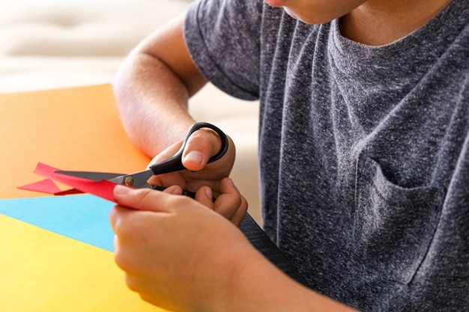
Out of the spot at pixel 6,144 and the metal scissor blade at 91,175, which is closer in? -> The metal scissor blade at 91,175.
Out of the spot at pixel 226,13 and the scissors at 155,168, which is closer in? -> The scissors at 155,168.
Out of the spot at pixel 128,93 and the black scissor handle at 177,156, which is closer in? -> The black scissor handle at 177,156.
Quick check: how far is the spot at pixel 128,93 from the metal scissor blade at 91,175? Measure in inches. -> About 15.7 inches.
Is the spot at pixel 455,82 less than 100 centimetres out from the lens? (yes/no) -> Yes.
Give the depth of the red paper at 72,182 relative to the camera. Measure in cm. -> About 83.5 centimetres.
